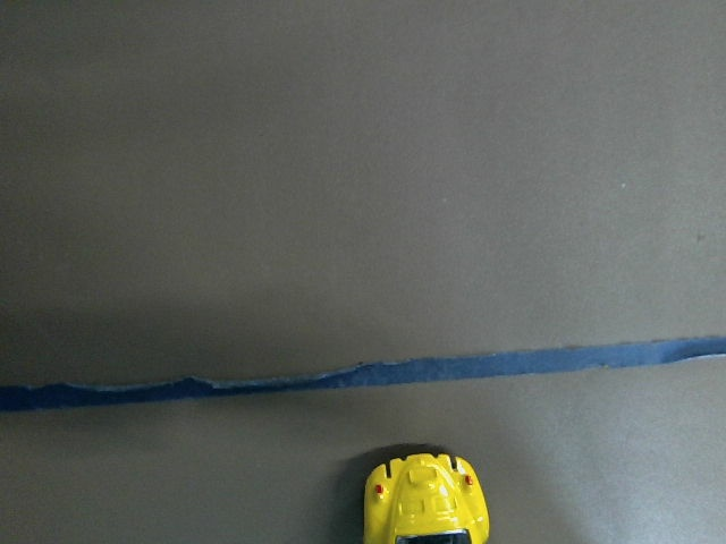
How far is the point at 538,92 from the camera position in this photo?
177 millimetres

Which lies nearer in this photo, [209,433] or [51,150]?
[51,150]

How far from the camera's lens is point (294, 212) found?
0.596ft

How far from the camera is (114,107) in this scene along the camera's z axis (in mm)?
170

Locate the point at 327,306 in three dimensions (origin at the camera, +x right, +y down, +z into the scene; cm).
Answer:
(-1.3, 1.3, 19.0)

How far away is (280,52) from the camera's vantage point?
0.17m

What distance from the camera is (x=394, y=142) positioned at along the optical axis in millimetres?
178

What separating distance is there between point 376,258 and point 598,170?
0.08m

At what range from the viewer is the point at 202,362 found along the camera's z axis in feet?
0.63

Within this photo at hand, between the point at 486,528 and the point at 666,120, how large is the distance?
157mm

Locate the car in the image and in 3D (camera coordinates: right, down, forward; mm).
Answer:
[428, 506], at (22, 81, 180)

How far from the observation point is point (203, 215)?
0.18 meters

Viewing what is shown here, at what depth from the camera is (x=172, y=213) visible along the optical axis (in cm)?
17.9

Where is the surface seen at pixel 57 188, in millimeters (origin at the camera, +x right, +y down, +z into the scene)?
(-103, -27, 175)

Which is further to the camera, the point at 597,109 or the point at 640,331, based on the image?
the point at 640,331

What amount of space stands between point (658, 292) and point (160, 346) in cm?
18.6

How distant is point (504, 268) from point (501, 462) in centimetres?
8.0
